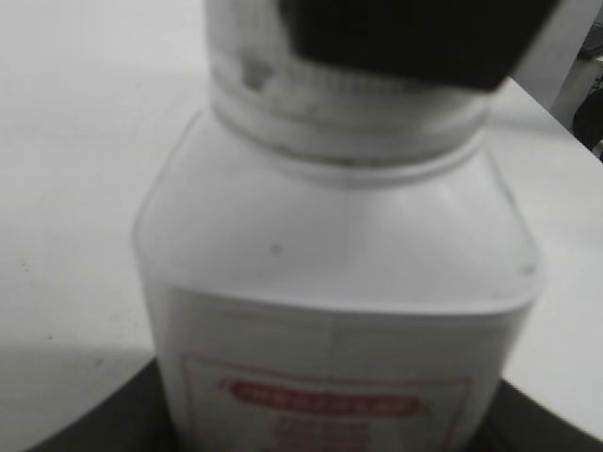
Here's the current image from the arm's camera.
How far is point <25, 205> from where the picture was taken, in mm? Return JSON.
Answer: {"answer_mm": 199}
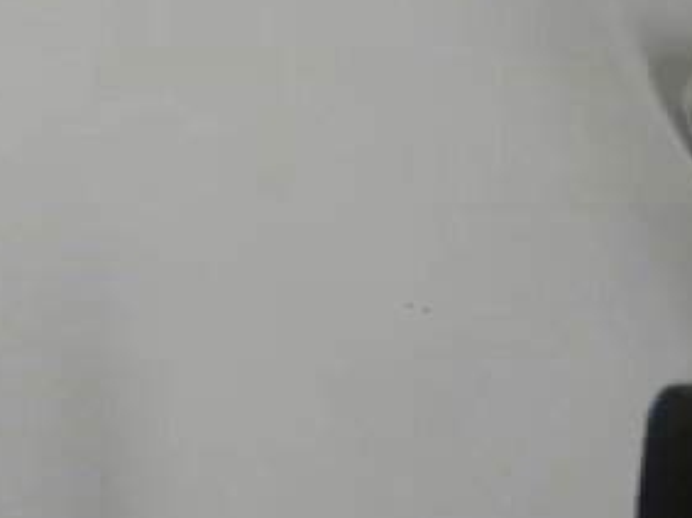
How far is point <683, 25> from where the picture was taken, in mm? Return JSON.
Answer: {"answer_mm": 552}
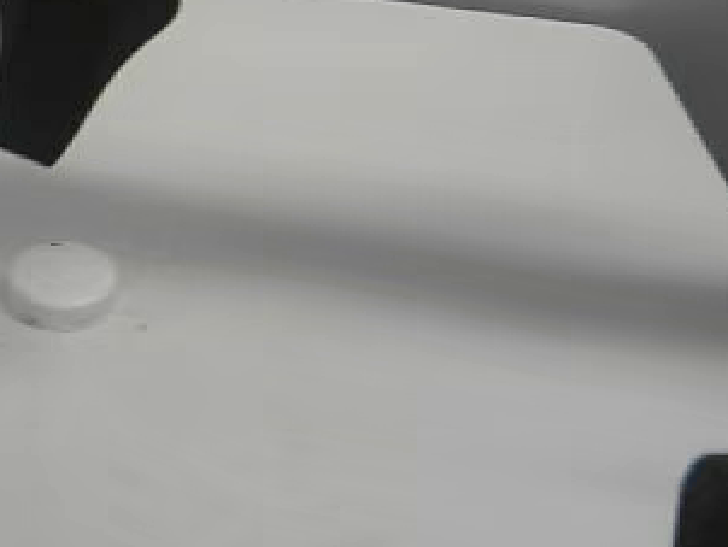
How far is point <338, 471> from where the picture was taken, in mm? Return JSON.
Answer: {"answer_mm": 376}
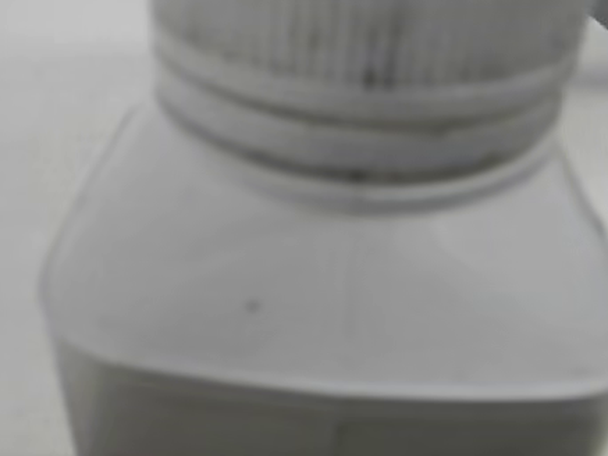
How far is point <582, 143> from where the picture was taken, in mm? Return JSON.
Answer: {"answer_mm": 293}
